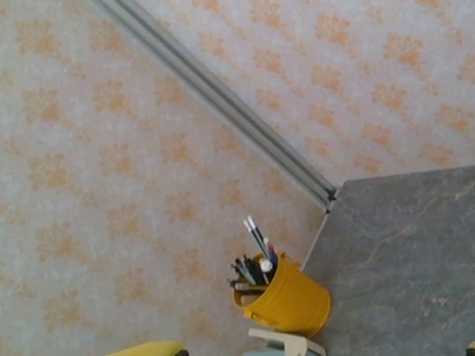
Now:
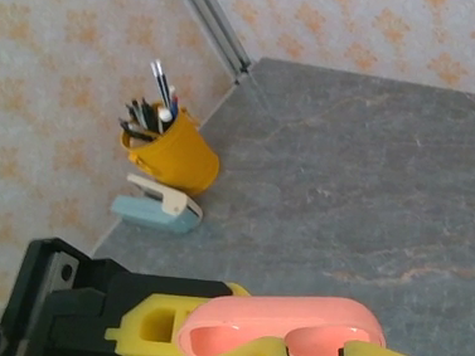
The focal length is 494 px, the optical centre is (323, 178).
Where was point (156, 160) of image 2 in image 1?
[270, 310]
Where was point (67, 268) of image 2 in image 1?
moved
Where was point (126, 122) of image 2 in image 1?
[234, 282]
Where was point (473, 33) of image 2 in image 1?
out of view
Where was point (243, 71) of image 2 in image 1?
[331, 198]
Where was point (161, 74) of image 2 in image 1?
[255, 228]
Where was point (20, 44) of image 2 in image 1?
[134, 238]
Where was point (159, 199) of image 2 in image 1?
[281, 348]
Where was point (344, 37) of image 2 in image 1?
[413, 140]
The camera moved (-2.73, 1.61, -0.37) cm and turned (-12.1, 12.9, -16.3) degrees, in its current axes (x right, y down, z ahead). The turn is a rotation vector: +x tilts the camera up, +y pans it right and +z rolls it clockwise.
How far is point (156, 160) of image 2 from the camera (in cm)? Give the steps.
Same point in image 1: (270, 310)
Lens distortion: small
With the camera's turn undone = (270, 310) rotated by (12.1, -12.9, 16.3) degrees = (135, 171)
Parallax in x = 135 - 156 = -21 px
Pixels from centre = 135 - 323 = -188 px
Depth = (focal length * move right - pixels from centre * move ahead) / parallax = (494 * (-2.73) - (-188) * (-0.37)) / (-21) = (-1348.62 - 69.56) / (-21) = -1418.18 / (-21) = 67.5 cm
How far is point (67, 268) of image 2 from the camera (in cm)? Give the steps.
Same point in image 1: it moved, so can't triangulate
Depth: about 17.9 cm
